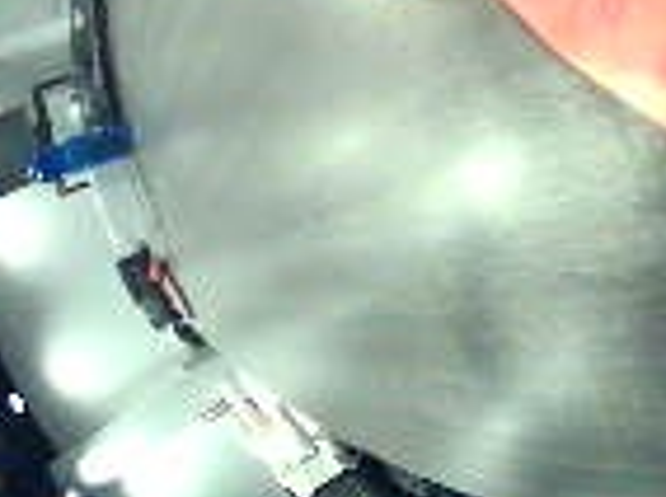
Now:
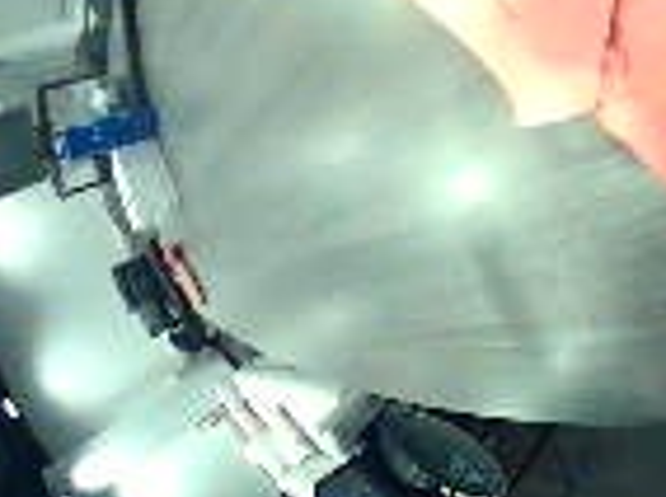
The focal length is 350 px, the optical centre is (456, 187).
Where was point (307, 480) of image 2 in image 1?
[307, 481]
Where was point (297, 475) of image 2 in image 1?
[299, 473]
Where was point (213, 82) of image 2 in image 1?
[168, 102]
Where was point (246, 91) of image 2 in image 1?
[195, 118]
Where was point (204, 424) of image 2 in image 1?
[208, 416]
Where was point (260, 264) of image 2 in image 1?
[232, 299]
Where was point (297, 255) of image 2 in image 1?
[263, 302]
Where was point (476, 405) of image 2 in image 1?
[457, 480]
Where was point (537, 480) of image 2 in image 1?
hidden
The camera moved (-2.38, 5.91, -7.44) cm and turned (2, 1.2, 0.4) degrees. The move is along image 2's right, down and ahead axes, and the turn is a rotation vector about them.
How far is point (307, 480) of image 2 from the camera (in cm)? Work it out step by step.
Match in image 1: (307, 481)
Lens distortion: too large to triangulate
Depth ≈ 158.1 cm
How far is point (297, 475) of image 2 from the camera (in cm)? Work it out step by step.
Match in image 1: (299, 473)
Lens distortion: too large to triangulate
Depth ≈ 159.7 cm
